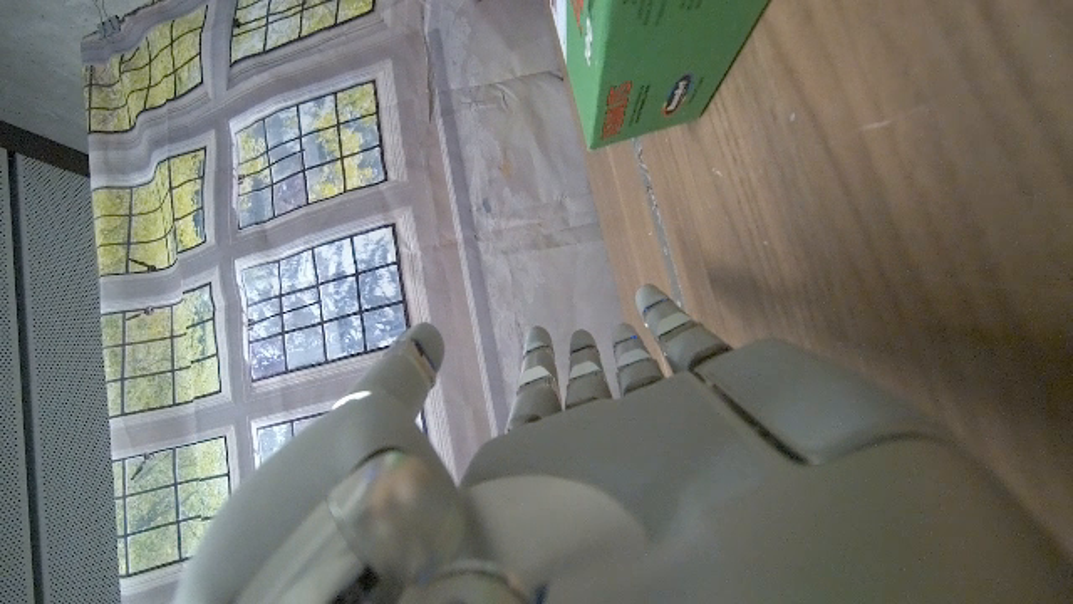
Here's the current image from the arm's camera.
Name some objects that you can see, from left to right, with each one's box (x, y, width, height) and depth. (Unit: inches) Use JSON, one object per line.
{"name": "window print curtain", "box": [82, 0, 537, 602], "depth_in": 24.5}
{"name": "green cardboard box", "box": [550, 0, 218, 149], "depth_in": 5.1}

